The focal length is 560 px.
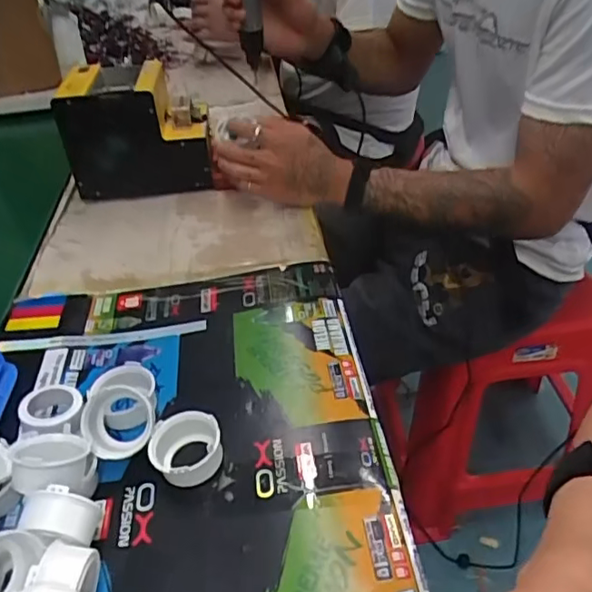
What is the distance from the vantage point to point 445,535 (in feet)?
3.629

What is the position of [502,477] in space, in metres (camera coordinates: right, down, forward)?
(0.381, 0.334, 1.037)

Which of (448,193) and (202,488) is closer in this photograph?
(202,488)

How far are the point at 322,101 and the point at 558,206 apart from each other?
0.688 meters

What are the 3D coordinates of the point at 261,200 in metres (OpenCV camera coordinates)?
(-0.043, -0.121, 0.712)

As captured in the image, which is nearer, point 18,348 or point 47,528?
point 47,528

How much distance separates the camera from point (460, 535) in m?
1.102

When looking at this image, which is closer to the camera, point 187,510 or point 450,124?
point 187,510

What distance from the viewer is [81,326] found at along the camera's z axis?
57.3cm

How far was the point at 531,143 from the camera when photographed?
22.74 inches

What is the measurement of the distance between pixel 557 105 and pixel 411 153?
76.1 cm

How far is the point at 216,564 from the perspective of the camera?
0.373 meters

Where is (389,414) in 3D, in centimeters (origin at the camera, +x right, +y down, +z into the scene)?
(22.8, 28.8, 136.6)

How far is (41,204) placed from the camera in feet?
4.087

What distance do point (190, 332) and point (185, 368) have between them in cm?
4.8

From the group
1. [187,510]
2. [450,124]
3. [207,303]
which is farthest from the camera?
[450,124]

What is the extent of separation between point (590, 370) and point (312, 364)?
0.614 metres

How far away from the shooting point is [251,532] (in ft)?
1.273

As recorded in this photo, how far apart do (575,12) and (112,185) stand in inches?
22.74

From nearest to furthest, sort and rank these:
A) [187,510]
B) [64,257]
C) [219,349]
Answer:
[187,510] < [219,349] < [64,257]

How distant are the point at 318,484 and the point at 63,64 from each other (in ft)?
2.538

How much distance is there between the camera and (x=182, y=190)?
2.564 feet

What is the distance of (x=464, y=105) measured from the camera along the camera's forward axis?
2.469 ft
